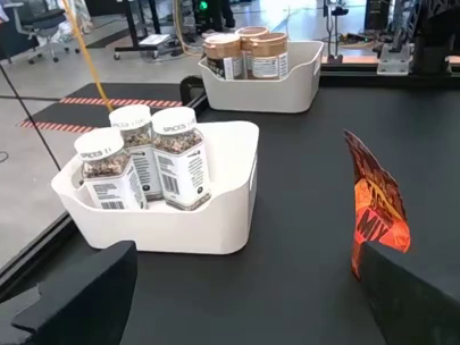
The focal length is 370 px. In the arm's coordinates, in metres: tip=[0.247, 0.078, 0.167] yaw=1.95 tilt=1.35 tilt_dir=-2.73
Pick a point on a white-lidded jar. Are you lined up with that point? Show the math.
White-lidded jar: pixel (110, 176)
Where the gripper would land if lowered vertically: below the image
Offset right in the image ≈ -0.122 m
Offset up in the image ≈ 0.229 m
Image right, in the arm's axes = (cos(yaw), sin(yaw)) = (cos(1.95), sin(1.95)) = (-0.370, 0.929)
Image up, in the arm's axes = (-sin(yaw), cos(yaw)) = (-0.929, -0.370)
Move = offset right × image right + offset up × image up = -0.122 × (-0.370, 0.929) + 0.229 × (-0.929, -0.370) = (-0.168, -0.198) m
Target = tip + move = (0.247, 0.078) + (-0.168, -0.198) = (0.079, -0.120) m
Length of the move = √((-0.168)² + (-0.198)²) = 0.260 m
Lined up (within 0.02 m)? 0.260 ≥ 0.02, so no
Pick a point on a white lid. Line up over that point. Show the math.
White lid: pixel (100, 143)
Where the gripper would land if lowered vertically: below the image
Offset right in the image ≈ -0.126 m
Offset up in the image ≈ 0.242 m
Image right, in the arm's axes = (cos(yaw), sin(yaw)) = (cos(1.95), sin(1.95)) = (-0.370, 0.929)
Image up, in the arm's axes = (-sin(yaw), cos(yaw)) = (-0.929, -0.370)
Move = offset right × image right + offset up × image up = -0.126 × (-0.370, 0.929) + 0.242 × (-0.929, -0.370) = (-0.178, -0.207) m
Target = tip + move = (0.247, 0.078) + (-0.178, -0.207) = (0.069, -0.129) m
Length of the move = √((-0.178)² + (-0.207)²) = 0.273 m
Lined up to begin with (within 0.02 m)? 0.273 ≥ 0.02, so no
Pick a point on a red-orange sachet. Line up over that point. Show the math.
Red-orange sachet: pixel (381, 225)
Where the gripper would land if lowered vertically: below the image
Offset right in the image ≈ 0.107 m
Offset up in the image ≈ 0.147 m
Image right, in the arm's axes = (cos(yaw), sin(yaw)) = (cos(1.95), sin(1.95)) = (-0.370, 0.929)
Image up, in the arm's axes = (-sin(yaw), cos(yaw)) = (-0.929, -0.370)
Move = offset right × image right + offset up × image up = 0.107 × (-0.370, 0.929) + 0.147 × (-0.929, -0.370) = (-0.176, 0.045) m
Target = tip + move = (0.247, 0.078) + (-0.176, 0.045) = (0.071, 0.123) m
Length of the move = √((-0.176)² + 0.045²) = 0.182 m
Lined up to begin with (within 0.02 m)? 0.182 ≥ 0.02, so no
